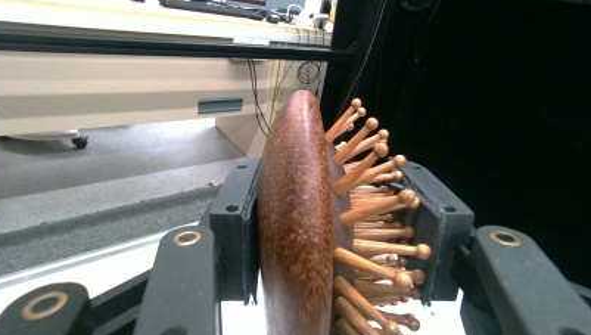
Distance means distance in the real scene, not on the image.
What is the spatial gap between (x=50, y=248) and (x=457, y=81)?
155.1 cm

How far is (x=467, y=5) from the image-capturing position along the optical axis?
1103mm

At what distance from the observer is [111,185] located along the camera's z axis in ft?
4.55

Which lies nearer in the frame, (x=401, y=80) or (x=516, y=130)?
(x=516, y=130)

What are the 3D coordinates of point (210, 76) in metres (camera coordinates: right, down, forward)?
(-0.354, -0.379, 1.319)

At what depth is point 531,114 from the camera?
1.01 meters

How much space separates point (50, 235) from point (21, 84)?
1.666 feet

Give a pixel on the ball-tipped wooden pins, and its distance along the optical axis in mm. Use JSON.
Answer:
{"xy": [379, 232], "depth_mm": 93}

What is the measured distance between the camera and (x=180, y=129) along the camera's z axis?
194.4cm

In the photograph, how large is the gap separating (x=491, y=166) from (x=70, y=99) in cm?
149.6

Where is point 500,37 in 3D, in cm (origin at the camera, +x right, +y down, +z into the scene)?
(67.1, -42.5, 103.9)

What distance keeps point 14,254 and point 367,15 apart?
4.825 ft

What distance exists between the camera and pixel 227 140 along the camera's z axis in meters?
1.92

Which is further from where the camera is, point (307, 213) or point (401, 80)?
point (401, 80)

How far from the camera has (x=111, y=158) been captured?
1.56 m

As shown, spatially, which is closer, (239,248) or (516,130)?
(239,248)

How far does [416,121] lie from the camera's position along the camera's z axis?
1.37 m

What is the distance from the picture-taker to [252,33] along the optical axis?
4.258 ft
